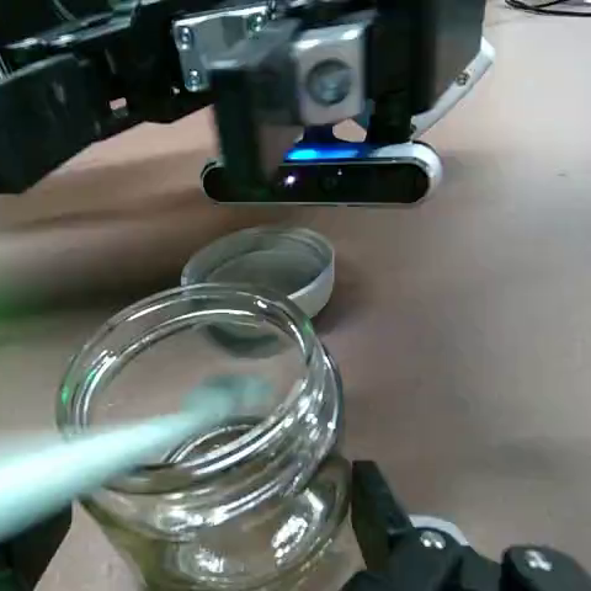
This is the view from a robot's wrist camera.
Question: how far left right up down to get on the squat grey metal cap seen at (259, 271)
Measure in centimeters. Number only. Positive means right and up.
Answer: [+1.9, +5.5]

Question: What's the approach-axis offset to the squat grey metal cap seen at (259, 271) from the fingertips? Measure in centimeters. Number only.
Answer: 13.1

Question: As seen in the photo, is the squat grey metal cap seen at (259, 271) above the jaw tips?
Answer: yes

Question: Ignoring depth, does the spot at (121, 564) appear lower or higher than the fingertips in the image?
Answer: lower

